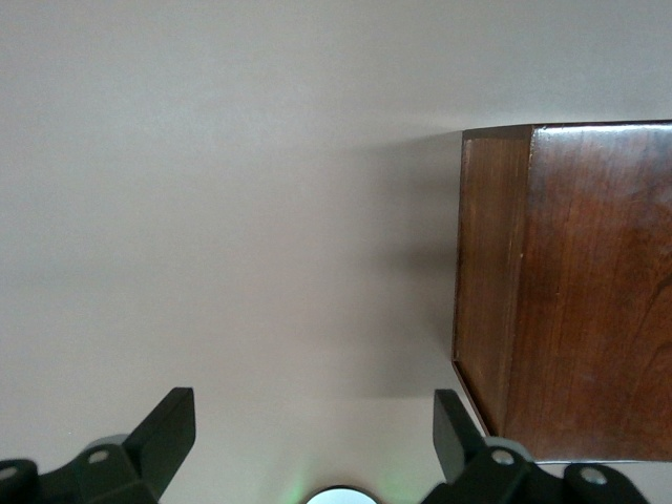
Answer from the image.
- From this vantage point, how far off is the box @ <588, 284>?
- ~37.3 cm
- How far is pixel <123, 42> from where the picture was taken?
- ~52.3 cm
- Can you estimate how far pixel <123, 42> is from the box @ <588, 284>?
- ~61.2 cm
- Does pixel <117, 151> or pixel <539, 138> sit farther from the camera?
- pixel <117, 151>
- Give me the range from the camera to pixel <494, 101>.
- ~53.4 cm
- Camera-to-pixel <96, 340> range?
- ~63.5 cm
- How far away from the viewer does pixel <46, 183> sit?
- ~57.2 cm
